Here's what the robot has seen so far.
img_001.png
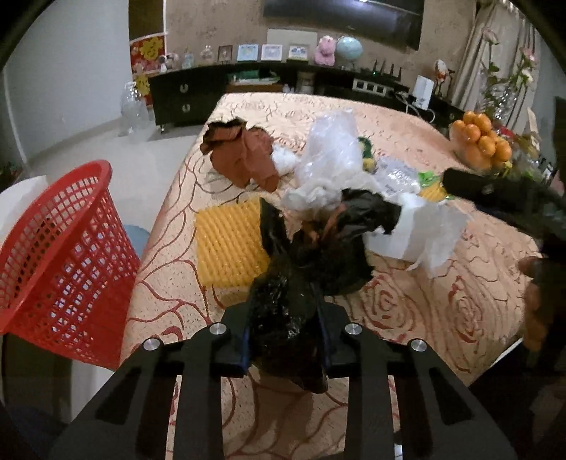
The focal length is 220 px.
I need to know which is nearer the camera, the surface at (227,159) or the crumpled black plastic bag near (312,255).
Of the surface at (227,159) and the crumpled black plastic bag near (312,255), the camera is closer to the crumpled black plastic bag near (312,255).

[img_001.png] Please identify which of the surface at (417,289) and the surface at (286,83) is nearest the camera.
Between the surface at (417,289) and the surface at (286,83), the lens is nearest to the surface at (417,289).

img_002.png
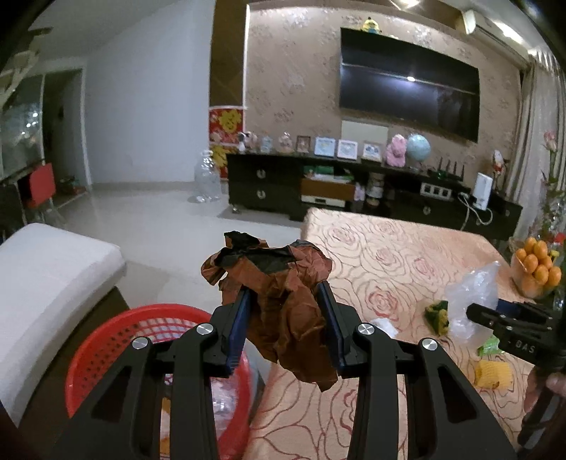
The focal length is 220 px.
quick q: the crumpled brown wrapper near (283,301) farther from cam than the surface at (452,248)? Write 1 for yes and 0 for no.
0

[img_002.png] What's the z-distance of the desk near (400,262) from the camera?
Looking through the camera, the desk near (400,262) is about 423 millimetres away.

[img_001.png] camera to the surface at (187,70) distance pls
From the lens, the surface at (187,70) is about 935 millimetres away.

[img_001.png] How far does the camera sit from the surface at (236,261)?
Along the camera's viewing axis, the surface at (236,261) is 152 millimetres out.

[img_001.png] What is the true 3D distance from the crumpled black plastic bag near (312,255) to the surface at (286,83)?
Going straight from the crumpled black plastic bag near (312,255) to the surface at (286,83) covers 1523 millimetres.

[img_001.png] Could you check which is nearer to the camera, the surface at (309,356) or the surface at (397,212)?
The surface at (309,356) and the surface at (397,212) differ in depth, and the closer of them is the surface at (309,356).

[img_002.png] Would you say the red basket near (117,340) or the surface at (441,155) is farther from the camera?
For the red basket near (117,340) versus the surface at (441,155), the deeper object is the surface at (441,155).

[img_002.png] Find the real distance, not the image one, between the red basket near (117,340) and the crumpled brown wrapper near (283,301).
The distance from the red basket near (117,340) to the crumpled brown wrapper near (283,301) is 245 millimetres.

